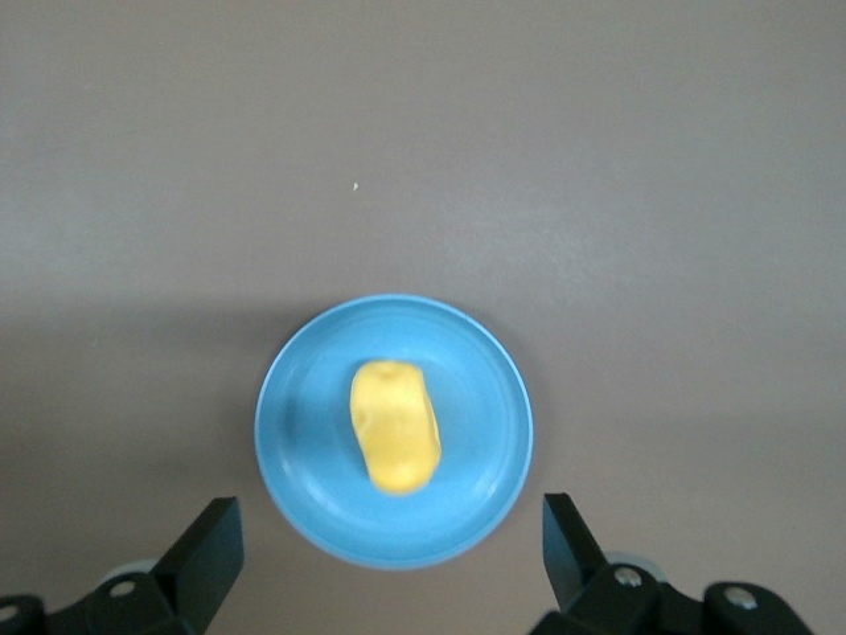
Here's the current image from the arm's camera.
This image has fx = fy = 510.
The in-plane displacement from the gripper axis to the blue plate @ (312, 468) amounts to 71 mm to the left and 75 mm down.
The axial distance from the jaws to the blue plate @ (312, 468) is 207 mm.
